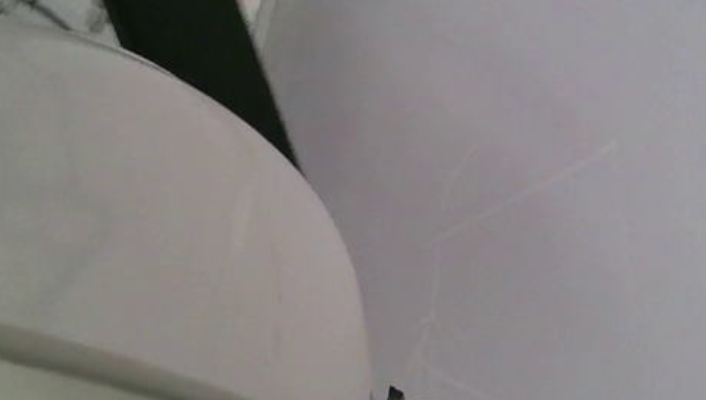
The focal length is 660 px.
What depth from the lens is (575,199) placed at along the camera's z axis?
26.1cm

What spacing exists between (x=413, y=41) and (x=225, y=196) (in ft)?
0.908

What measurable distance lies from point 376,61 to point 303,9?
67mm

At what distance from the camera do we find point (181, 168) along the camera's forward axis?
74mm

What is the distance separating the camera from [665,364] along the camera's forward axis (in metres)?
0.218

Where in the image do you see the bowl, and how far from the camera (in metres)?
(2, 280), 0.055 metres

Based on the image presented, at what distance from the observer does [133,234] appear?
0.211 ft

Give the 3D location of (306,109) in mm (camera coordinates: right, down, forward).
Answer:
(-25, -48, 351)

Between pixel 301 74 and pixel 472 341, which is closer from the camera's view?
pixel 472 341

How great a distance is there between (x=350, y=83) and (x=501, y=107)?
3.39 inches

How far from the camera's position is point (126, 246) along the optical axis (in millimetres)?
63

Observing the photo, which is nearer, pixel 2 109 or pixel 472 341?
pixel 2 109

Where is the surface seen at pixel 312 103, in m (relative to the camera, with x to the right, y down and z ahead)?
(-0.021, -0.051, 0.350)

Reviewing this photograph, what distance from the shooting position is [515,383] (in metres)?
0.241

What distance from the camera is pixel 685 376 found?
21.4cm

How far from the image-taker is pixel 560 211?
26.2 cm

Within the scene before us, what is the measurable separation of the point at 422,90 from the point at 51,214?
0.274m

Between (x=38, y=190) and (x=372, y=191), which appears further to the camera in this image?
(x=372, y=191)
